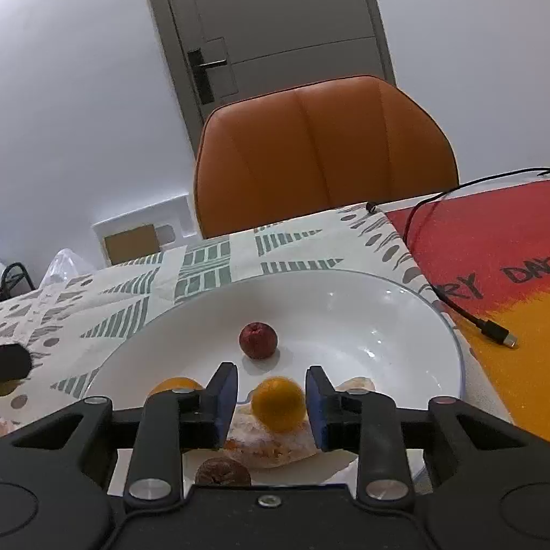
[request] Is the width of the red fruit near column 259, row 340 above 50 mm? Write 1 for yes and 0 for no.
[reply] 0
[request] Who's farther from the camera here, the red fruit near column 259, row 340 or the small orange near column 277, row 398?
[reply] red fruit
